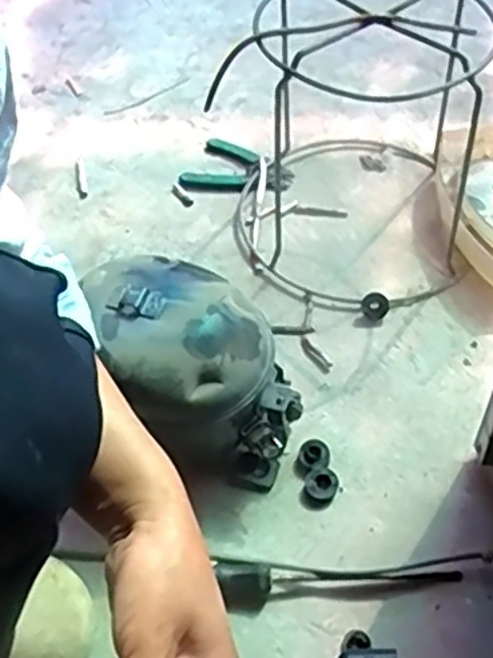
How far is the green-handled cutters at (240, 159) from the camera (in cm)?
93.1
